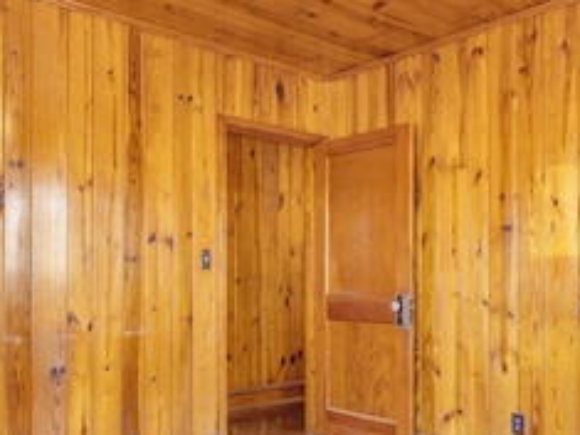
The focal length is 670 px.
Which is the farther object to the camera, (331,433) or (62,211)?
(331,433)

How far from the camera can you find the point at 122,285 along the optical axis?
3.80 metres

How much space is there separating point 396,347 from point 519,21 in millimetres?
2036

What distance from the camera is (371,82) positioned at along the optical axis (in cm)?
472

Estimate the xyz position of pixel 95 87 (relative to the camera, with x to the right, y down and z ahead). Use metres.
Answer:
(-1.08, -0.69, 3.77)

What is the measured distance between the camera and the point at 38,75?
11.6 feet

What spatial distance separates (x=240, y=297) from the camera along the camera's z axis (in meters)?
6.08

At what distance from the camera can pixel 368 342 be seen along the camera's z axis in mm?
4454

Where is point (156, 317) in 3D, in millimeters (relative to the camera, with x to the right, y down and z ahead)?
(-793, 606, 3938)

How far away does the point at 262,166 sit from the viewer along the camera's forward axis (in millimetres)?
6330

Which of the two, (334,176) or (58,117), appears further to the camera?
(334,176)

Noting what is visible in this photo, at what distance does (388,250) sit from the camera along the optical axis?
4.40m

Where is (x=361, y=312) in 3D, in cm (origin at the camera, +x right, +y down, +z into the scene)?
(48, 66, 450)

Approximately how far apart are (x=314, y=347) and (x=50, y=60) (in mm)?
2570

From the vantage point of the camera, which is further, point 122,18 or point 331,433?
point 331,433

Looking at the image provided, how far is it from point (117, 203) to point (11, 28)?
40.4 inches

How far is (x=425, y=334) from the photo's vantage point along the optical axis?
4244 mm

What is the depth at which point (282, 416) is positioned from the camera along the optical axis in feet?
18.5

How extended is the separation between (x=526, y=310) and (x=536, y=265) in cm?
25

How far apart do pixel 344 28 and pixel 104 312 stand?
2.14 metres

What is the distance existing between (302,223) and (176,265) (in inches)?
106
